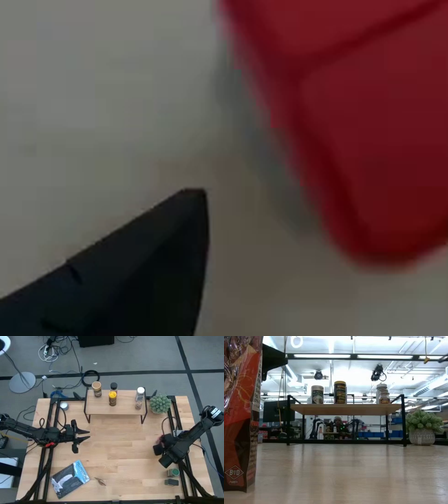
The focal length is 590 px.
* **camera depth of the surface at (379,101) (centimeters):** 11.0
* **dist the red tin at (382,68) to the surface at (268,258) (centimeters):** 8.3
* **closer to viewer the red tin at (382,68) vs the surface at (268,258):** red tin at (382,68)
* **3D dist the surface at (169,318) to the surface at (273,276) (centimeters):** 9.5
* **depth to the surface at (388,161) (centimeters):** 11.0
